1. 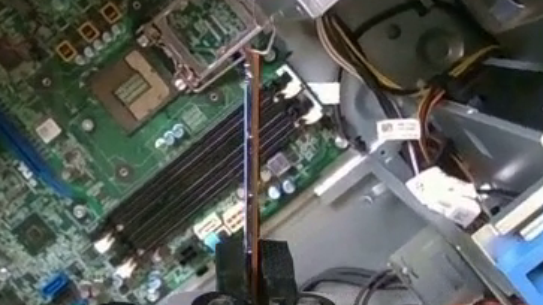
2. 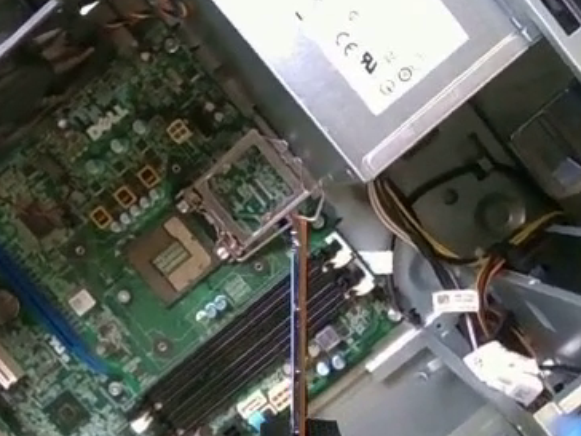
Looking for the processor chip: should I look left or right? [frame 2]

left

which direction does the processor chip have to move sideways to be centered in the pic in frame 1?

right

